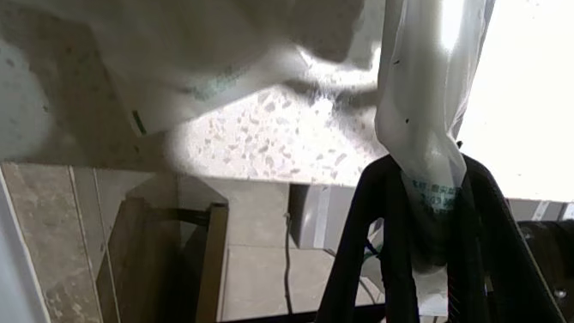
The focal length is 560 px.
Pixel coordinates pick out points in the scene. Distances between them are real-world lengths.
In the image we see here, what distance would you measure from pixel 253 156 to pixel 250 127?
0.051 ft

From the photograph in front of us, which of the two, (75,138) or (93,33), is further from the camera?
(75,138)

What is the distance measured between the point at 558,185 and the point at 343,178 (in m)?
0.105

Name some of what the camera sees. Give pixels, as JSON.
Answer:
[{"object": "long wrapped packet", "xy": [433, 38]}]

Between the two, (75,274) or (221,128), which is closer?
(221,128)

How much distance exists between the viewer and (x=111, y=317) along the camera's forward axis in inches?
30.03

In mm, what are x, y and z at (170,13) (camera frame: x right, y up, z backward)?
(-36, 47, -189)

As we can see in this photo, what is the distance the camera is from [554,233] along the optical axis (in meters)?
0.472

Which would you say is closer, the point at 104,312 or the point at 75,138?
the point at 75,138

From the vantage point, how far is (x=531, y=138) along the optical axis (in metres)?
0.233

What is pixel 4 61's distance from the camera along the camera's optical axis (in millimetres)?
214

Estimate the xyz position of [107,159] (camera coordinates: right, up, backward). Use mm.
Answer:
(-71, 0, -243)

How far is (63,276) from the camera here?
656mm

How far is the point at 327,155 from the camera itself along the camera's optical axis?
0.787 feet

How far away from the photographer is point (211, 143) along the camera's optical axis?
0.776ft

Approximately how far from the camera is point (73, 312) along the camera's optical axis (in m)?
0.711

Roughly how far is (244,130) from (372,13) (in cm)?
7.0

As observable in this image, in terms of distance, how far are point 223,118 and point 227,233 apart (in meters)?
1.193
